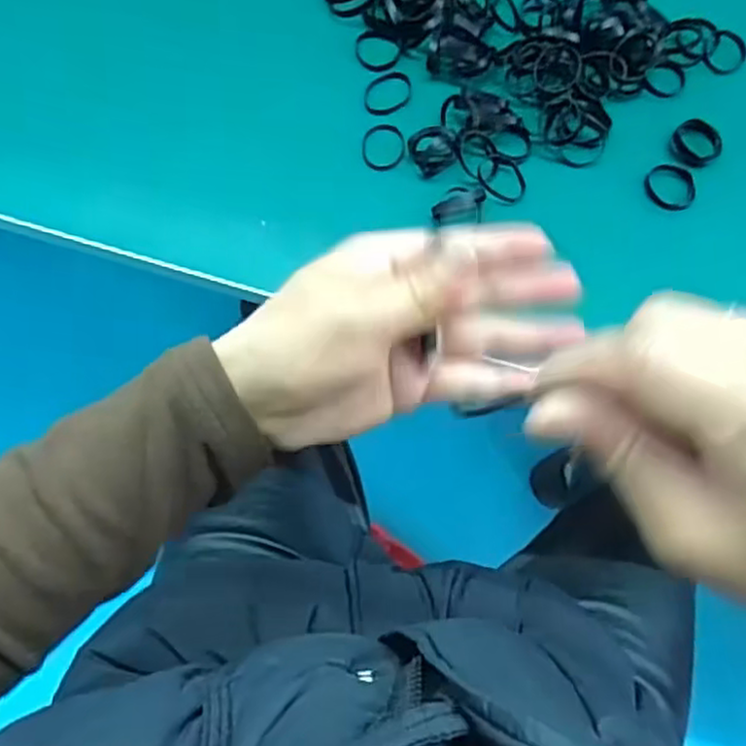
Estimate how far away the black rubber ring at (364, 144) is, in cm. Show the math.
Edges: (383, 124), (383, 171)
Physical size ≈ 2.6 cm
Size in pixels = 171 − 124 = 47 px
Focal length ≈ 720 px
Distance from the camera = focal length × physical size / size in pixels = 720 × 2.6 / 47 = 39.8 cm
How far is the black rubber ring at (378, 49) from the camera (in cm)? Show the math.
Edges: (354, 51), (401, 51)
Physical size ≈ 2.7 cm
Size in pixels = 401 − 354 = 47 px
Distance from the camera = focal length × physical size / size in pixels = 720 × 2.7 / 47 = 41.4 cm
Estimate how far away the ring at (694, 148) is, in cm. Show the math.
Edges: (669, 144), (722, 144)
Physical size ≈ 3.0 cm
Size in pixels = 722 − 669 = 53 px
Distance from the camera = focal length × physical size / size in pixels = 720 × 3.0 / 53 = 40.8 cm
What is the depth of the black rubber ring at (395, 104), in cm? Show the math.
Edges: (364, 93), (411, 93)
Physical size ≈ 2.7 cm
Size in pixels = 411 − 364 = 47 px
Distance from the camera = focal length × physical size / size in pixels = 720 × 2.7 / 47 = 41.4 cm
